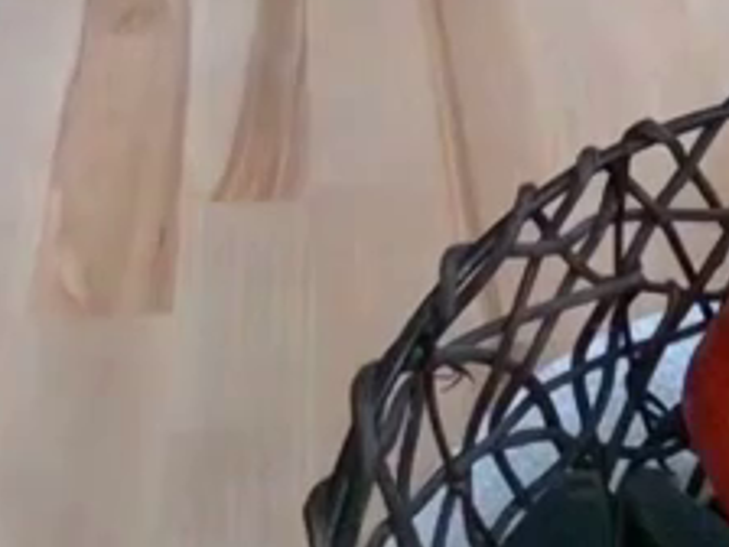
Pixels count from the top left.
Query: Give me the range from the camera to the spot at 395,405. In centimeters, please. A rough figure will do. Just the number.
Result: 21
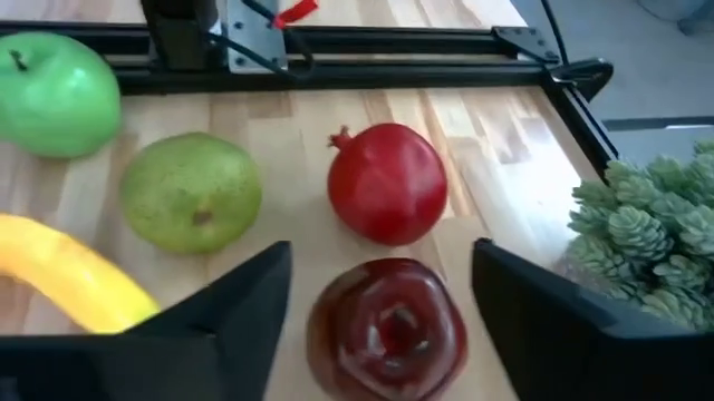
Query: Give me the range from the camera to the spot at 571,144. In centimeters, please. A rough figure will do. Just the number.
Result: 36
